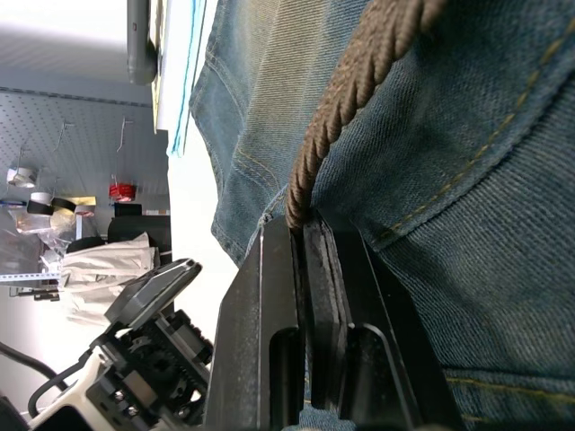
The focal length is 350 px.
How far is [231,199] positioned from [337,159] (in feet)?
0.365

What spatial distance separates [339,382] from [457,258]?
42 mm

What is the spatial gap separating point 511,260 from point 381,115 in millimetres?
46

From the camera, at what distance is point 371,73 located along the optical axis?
0.209 feet

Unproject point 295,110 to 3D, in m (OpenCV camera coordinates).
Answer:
(0.003, -0.043, 0.150)

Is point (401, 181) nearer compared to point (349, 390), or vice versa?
point (349, 390)

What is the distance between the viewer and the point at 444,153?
83 millimetres

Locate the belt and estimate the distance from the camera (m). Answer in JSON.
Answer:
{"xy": [346, 107], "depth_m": 0.068}

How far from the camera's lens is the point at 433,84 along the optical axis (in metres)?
0.080

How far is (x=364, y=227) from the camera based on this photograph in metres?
0.106

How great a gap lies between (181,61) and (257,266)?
1.445 feet

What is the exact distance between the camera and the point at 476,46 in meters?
0.071

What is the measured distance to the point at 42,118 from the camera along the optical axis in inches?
34.11

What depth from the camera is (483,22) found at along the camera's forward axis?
0.069 meters

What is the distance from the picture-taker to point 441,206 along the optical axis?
3.32 inches

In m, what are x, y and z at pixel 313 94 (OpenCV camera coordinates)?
(0.010, -0.046, 0.138)

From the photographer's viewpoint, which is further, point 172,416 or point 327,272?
point 172,416

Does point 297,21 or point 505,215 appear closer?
point 505,215
